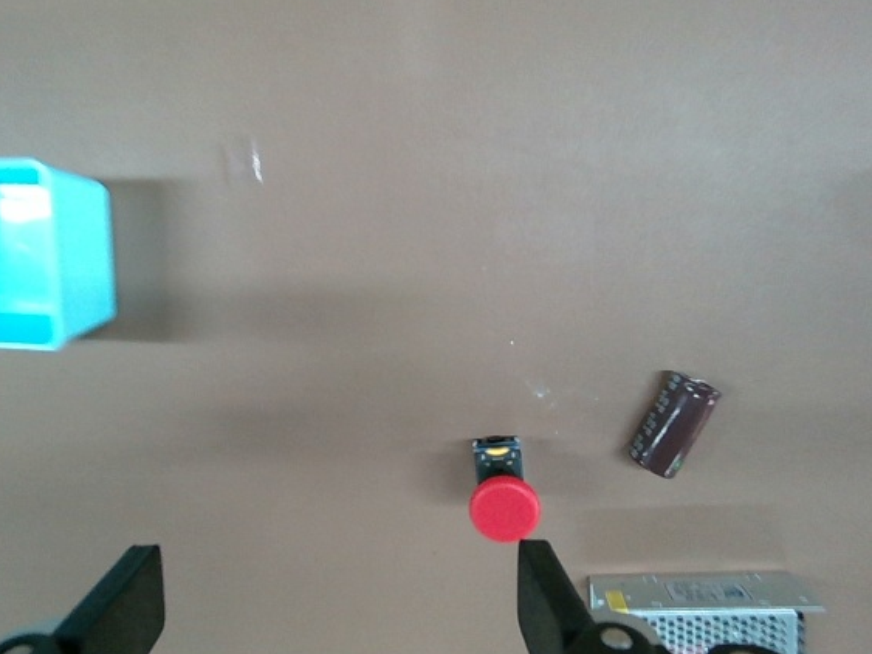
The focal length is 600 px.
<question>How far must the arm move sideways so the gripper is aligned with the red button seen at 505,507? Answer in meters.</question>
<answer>0.078 meters to the right</answer>
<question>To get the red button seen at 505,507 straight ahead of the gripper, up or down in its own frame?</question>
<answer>down</answer>
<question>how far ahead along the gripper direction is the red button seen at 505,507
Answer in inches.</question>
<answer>6.3 inches</answer>
